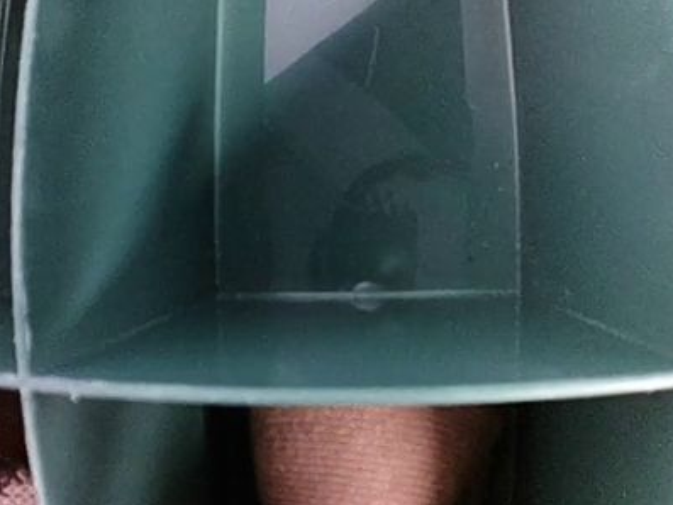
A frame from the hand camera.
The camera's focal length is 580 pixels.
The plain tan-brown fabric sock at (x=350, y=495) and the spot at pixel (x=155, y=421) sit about twenty-eight millimetres from each other.
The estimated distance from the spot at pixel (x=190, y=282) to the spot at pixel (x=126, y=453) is thirty-five millimetres.
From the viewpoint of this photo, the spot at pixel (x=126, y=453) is sixty-three millimetres away.
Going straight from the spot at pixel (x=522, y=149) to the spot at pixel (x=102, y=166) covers seventy-three millimetres.
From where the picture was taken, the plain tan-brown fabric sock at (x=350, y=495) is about seventy-three millimetres away.
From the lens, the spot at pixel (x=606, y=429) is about sixty-two millimetres away.
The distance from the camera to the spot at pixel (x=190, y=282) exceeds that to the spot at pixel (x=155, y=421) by twenty millimetres.
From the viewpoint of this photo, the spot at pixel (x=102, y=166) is sixty millimetres away.
